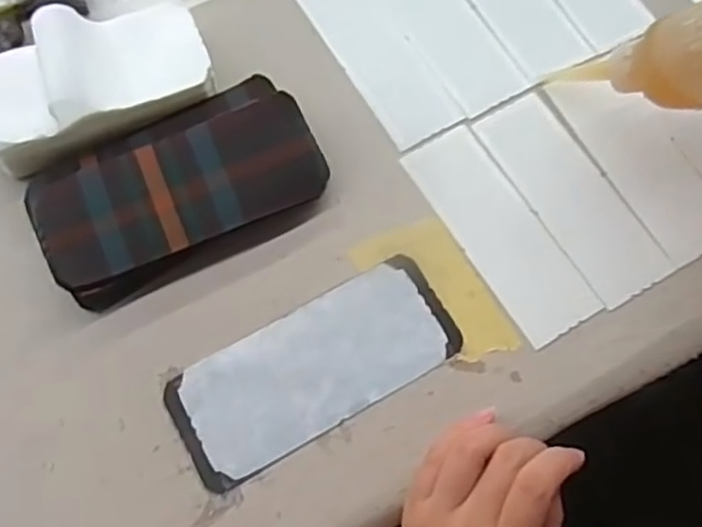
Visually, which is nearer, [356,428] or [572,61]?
[356,428]

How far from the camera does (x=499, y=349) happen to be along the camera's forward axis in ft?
1.318

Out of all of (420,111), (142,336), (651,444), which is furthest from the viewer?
(651,444)

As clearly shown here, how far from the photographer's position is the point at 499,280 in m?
0.418

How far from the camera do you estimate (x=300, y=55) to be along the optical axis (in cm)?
47.5

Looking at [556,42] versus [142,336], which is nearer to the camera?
[142,336]

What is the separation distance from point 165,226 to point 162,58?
11.2 cm

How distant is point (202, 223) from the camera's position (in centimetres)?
41.2

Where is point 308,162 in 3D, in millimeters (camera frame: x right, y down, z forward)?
(-27, -62, 427)

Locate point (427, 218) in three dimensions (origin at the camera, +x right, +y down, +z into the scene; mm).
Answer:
(48, -28, 434)

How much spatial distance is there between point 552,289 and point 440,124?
0.430ft

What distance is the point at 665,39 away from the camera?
38.4 cm

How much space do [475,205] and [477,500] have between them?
0.593ft

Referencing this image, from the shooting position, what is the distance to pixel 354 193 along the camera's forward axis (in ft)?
1.436

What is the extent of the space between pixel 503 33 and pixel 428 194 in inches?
5.34

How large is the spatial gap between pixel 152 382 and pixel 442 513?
7.01 inches

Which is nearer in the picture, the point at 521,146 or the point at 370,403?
the point at 370,403

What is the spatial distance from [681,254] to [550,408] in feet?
0.420

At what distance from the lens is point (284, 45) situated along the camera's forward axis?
18.73 inches

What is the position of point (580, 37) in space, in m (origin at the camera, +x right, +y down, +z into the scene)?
(0.159, -0.156, 0.477)

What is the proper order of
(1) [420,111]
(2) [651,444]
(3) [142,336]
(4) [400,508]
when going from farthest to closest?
(2) [651,444]
(1) [420,111]
(3) [142,336]
(4) [400,508]

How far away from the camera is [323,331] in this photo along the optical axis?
40.5 cm

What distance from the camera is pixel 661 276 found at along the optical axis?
0.416 metres
